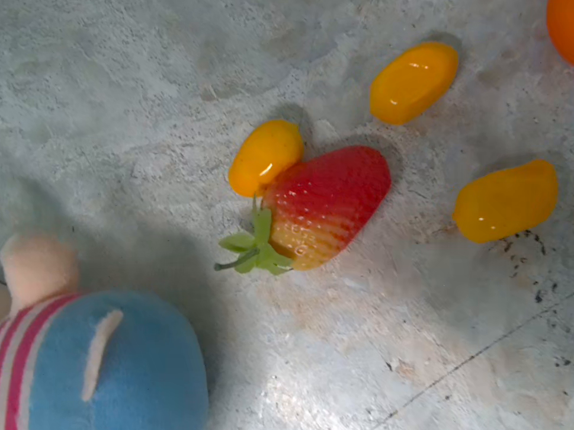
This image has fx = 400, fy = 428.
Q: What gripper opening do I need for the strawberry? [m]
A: 0.038 metres
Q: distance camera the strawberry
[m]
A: 0.155 metres
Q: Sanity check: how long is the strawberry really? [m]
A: 0.065 metres
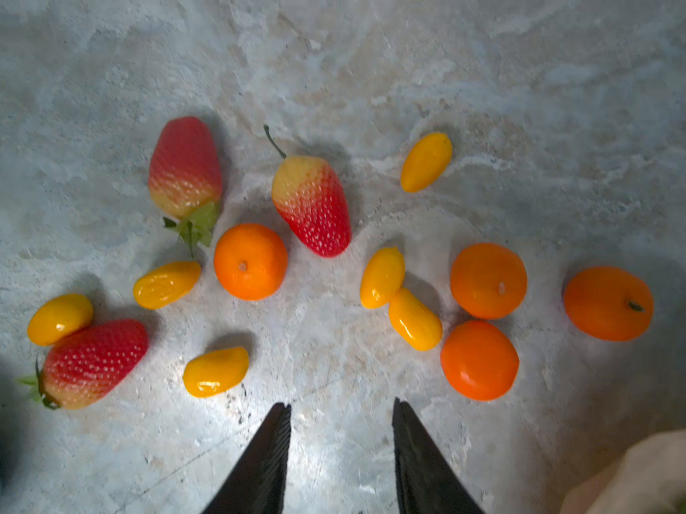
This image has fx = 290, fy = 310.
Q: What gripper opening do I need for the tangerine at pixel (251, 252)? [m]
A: 0.042 metres
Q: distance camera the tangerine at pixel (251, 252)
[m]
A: 0.162 metres
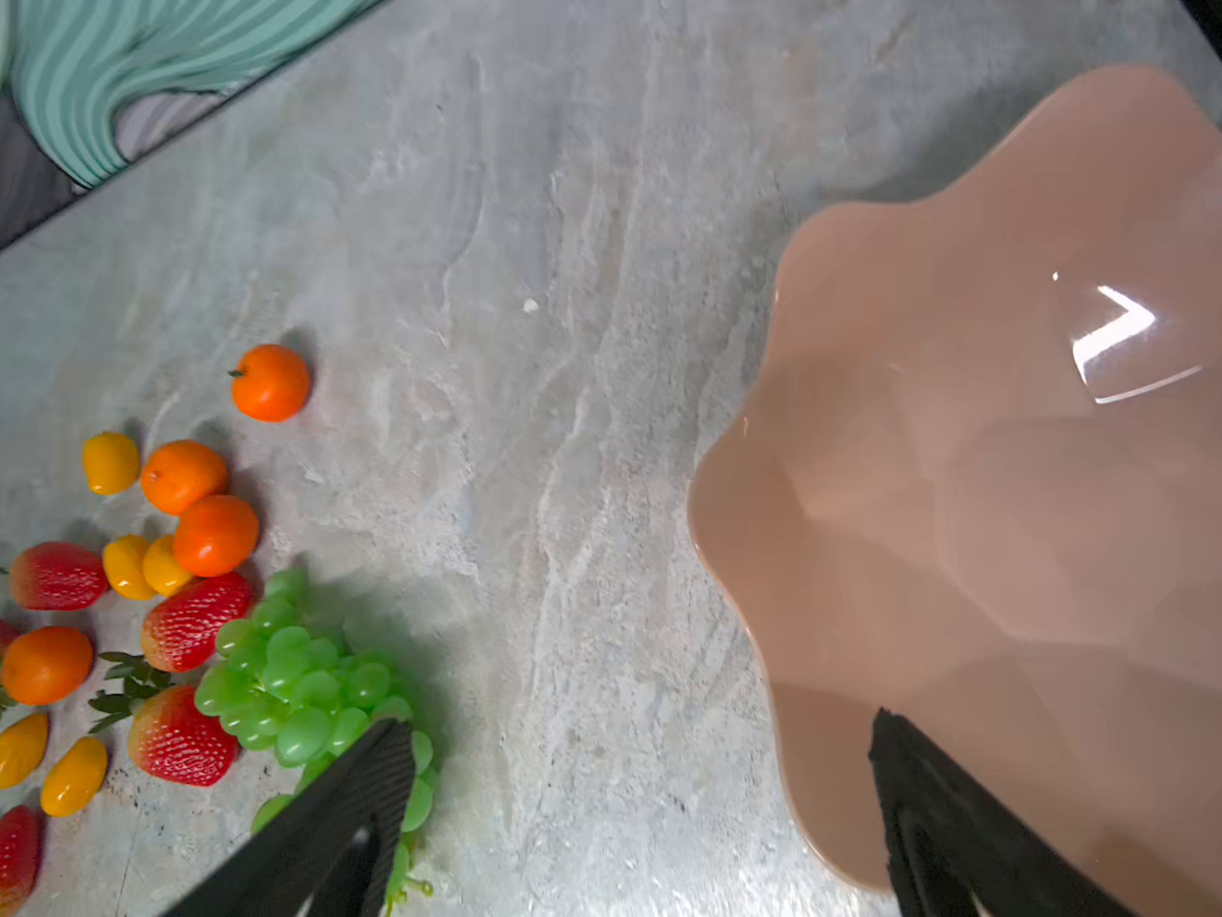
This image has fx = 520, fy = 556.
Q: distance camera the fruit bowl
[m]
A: 0.205 metres
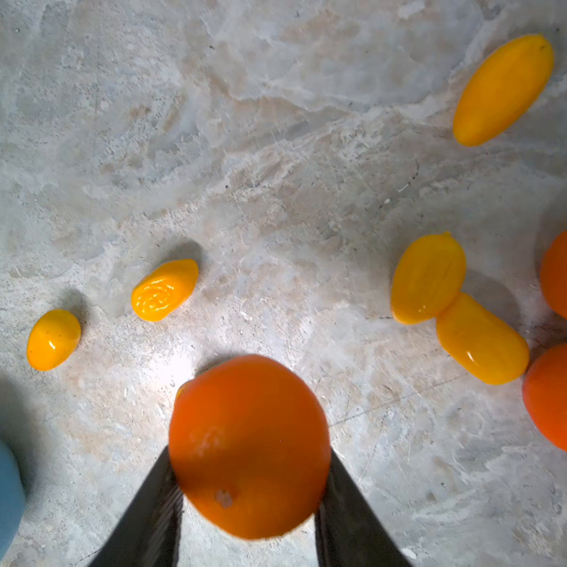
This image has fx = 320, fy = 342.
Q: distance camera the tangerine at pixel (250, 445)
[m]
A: 0.070 metres
